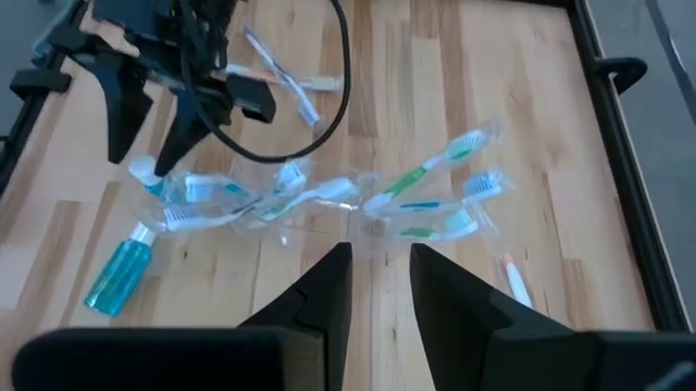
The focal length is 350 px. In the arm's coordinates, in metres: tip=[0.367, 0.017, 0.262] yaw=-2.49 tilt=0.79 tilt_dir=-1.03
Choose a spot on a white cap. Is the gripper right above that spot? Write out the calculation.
White cap: pixel (144, 163)
Spot straight below the gripper: (326, 326)
Gap right in the image ≈ -0.167 m
Gap up in the image ≈ 0.121 m
Image right, in the arm's axes = (cos(yaw), sin(yaw)) = (cos(-2.49), sin(-2.49)) = (-0.795, -0.606)
Image up, in the arm's axes = (-sin(yaw), cos(yaw)) = (0.606, -0.795)
Move = gap right × image right + gap up × image up = -0.167 × (-0.795, -0.606) + 0.121 × (0.606, -0.795) = (0.206, 0.005) m
Target = tip + move = (0.367, 0.017) + (0.206, 0.005) = (0.573, 0.022) m
Distance to move = √(0.206² + 0.005²) = 0.206 m
Lined up (within 0.02 m)? 0.206 ≥ 0.02, so no
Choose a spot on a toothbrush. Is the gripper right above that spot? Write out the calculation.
Toothbrush: pixel (468, 144)
Spot straight below the gripper: (326, 326)
Gap right in the image ≈ 0.084 m
Gap up in the image ≈ 0.107 m
Image right, in the arm's axes = (cos(yaw), sin(yaw)) = (cos(-2.49), sin(-2.49)) = (-0.795, -0.606)
Image up, in the arm's axes = (-sin(yaw), cos(yaw)) = (0.606, -0.795)
Move = gap right × image right + gap up × image up = 0.084 × (-0.795, -0.606) + 0.107 × (0.606, -0.795) = (-0.002, -0.136) m
Target = tip + move = (0.367, 0.017) + (-0.002, -0.136) = (0.365, -0.119) m
Distance to move = √((-0.002)² + (-0.136)²) = 0.136 m
Lined up (within 0.02 m)? 0.136 ≥ 0.02, so no
